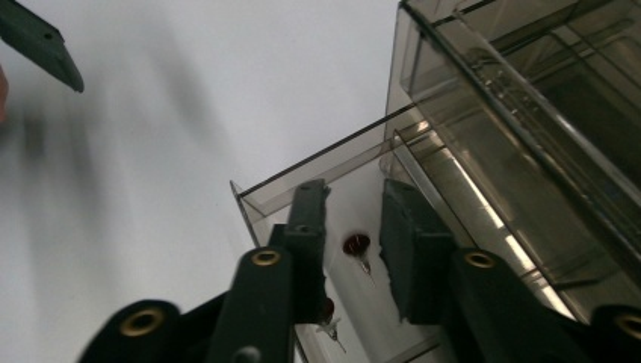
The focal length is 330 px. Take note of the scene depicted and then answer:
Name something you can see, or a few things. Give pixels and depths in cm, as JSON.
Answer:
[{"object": "red push pin", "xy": [357, 244], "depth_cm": 17.0}]

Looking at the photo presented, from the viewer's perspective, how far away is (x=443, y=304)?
74mm

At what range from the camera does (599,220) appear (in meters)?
0.063

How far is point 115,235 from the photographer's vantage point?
189 mm

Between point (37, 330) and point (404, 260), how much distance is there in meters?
0.203

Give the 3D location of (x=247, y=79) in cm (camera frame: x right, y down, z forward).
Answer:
(-5.0, -7.0, 22.4)

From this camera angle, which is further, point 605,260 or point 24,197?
point 24,197

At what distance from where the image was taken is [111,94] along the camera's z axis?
0.235m

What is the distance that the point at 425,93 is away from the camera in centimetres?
10.5

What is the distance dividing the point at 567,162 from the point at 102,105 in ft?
0.879

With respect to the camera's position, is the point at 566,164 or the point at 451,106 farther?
the point at 451,106

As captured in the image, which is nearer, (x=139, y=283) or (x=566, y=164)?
(x=566, y=164)

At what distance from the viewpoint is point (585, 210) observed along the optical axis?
6.5 cm

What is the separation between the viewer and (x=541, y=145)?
7.0cm

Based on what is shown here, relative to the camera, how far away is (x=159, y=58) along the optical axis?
0.798ft

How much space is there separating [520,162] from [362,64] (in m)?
0.158

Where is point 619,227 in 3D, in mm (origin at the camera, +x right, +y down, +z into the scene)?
(57, 9, 62)

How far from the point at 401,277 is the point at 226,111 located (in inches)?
6.78
